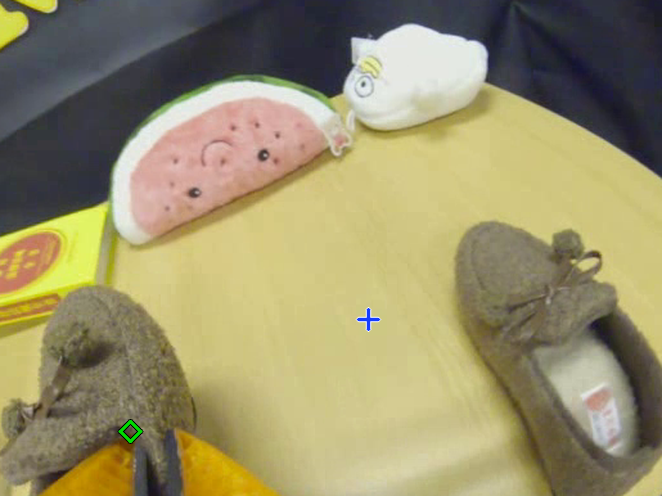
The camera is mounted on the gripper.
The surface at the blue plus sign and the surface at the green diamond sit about 22 cm from each other.
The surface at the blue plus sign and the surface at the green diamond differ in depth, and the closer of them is the surface at the green diamond.
